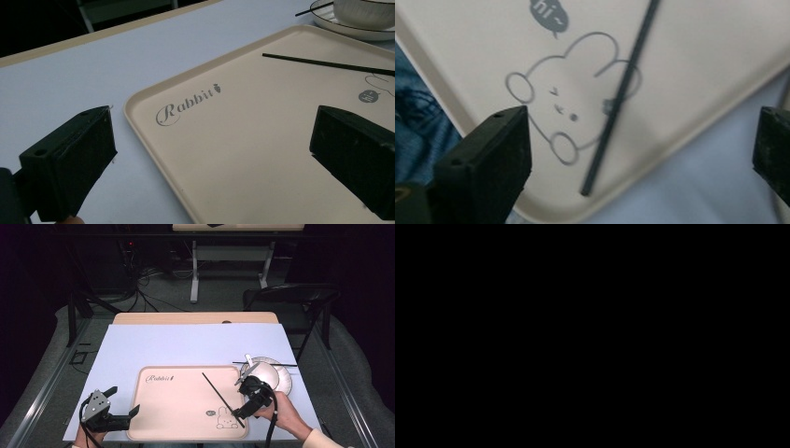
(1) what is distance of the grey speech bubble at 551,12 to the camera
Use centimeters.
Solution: About 18.3 cm.
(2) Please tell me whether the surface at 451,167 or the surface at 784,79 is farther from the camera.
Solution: The surface at 784,79.
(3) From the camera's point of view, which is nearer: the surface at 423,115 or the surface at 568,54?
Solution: The surface at 568,54.
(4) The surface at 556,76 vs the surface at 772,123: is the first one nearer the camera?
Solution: No.
